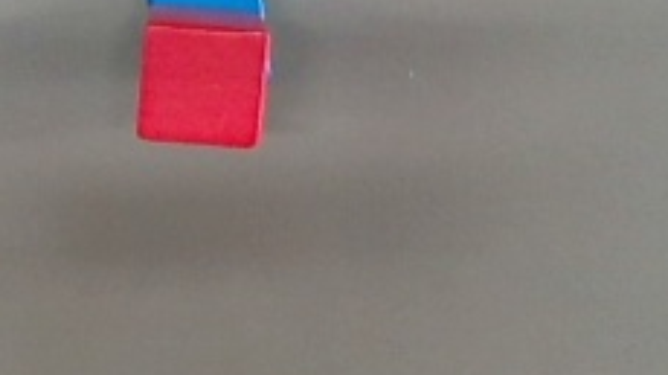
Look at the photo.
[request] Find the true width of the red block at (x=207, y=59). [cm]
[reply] 4.8
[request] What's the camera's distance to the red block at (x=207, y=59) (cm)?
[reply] 44.5
